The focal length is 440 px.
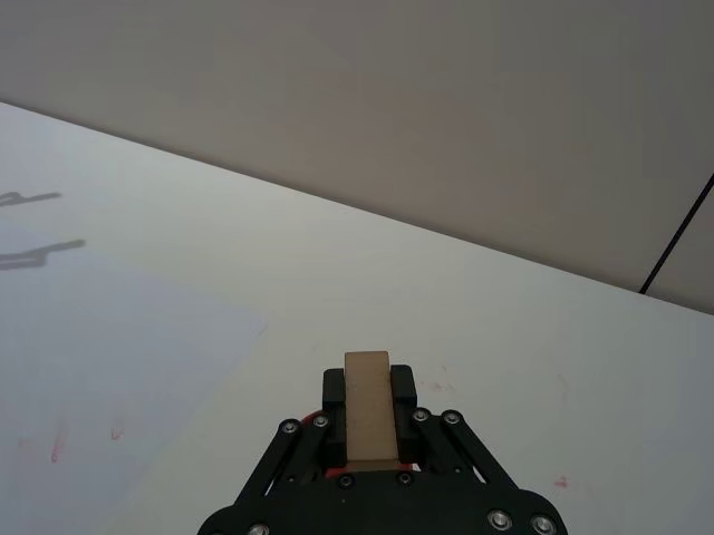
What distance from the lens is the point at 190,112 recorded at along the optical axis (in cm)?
45.3

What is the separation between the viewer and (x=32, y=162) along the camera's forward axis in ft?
1.412

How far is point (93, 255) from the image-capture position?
0.326 m

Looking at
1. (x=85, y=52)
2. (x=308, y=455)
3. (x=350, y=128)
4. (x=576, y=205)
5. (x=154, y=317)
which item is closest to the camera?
(x=308, y=455)

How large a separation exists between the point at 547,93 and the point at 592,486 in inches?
10.37

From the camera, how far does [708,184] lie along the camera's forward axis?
318mm

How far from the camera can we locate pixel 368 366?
164mm

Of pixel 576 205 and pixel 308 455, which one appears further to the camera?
pixel 576 205

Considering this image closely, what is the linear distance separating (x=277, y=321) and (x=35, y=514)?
156 millimetres

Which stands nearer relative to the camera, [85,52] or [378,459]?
[378,459]

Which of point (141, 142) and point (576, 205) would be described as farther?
point (141, 142)

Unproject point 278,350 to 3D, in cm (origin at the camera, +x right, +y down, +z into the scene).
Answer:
(-4.8, 5.2, 27.5)

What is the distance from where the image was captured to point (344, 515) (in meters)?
0.098

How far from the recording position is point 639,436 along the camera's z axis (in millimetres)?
255

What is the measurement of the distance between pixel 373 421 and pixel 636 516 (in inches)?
6.42

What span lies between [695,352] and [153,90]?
0.543 metres

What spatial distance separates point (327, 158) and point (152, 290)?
0.206 metres

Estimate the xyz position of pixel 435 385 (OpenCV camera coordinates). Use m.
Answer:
(0.049, 0.072, 0.268)

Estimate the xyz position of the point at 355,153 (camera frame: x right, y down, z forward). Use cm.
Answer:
(0.0, -10.7, 41.0)

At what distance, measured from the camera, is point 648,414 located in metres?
0.270

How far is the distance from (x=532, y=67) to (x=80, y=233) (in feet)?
1.207

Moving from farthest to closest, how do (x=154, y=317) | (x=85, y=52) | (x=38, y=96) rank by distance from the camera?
1. (x=38, y=96)
2. (x=85, y=52)
3. (x=154, y=317)

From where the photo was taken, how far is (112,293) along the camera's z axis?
0.295 meters
